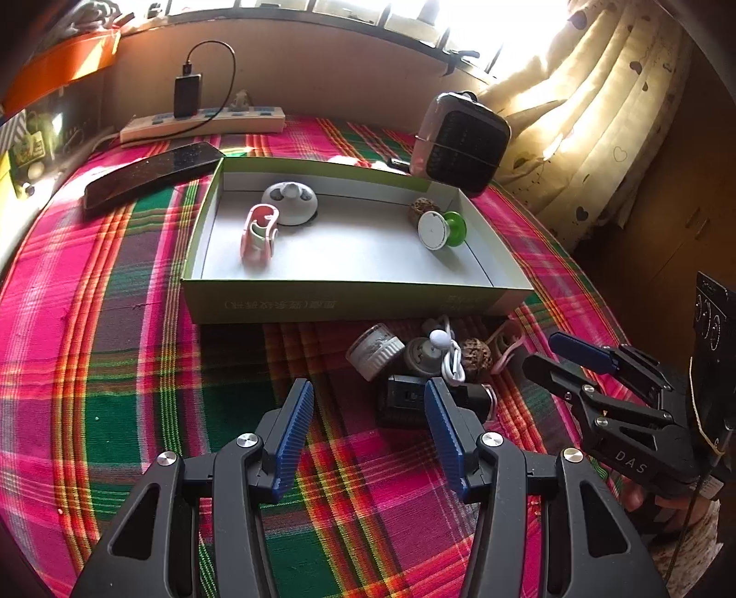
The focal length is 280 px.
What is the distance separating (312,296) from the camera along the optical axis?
0.464 ft

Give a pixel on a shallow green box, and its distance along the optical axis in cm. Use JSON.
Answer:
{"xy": [322, 301], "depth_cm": 14.8}

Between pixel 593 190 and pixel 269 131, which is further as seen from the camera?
pixel 593 190

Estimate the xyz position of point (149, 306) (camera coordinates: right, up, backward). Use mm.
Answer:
(-131, 4, -133)

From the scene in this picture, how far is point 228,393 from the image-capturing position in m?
0.123

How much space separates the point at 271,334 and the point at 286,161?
15.3cm

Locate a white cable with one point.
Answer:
(450,357)

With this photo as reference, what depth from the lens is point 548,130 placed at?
47.3cm

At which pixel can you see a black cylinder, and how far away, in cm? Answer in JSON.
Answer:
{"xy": [409, 404], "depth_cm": 12.9}

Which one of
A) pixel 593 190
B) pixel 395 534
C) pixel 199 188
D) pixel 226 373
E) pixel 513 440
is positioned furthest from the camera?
pixel 593 190

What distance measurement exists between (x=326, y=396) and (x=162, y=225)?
0.182m

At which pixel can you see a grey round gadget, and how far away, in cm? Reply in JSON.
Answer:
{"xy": [290, 202], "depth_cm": 19.9}

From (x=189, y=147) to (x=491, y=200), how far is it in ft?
1.427

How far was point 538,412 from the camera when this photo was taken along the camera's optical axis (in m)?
0.172

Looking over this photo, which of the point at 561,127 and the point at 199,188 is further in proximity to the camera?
the point at 561,127

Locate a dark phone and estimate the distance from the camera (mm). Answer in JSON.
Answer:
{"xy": [152, 177], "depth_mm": 187}

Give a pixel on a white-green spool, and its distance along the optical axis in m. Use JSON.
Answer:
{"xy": [442, 229], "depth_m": 0.220}

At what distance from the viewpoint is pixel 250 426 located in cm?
11.7

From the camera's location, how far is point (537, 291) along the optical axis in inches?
10.73

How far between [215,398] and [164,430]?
1.29 inches

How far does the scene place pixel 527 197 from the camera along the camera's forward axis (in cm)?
66.1

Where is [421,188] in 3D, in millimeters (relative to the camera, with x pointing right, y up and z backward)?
(54, 126, -265)

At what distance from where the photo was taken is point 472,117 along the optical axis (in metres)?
0.260
